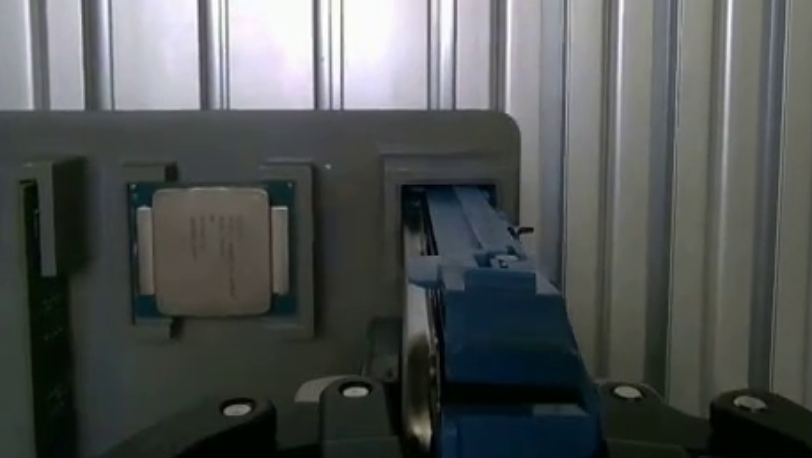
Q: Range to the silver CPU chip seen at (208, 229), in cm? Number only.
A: 22.4
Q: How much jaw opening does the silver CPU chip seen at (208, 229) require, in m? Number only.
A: 0.037
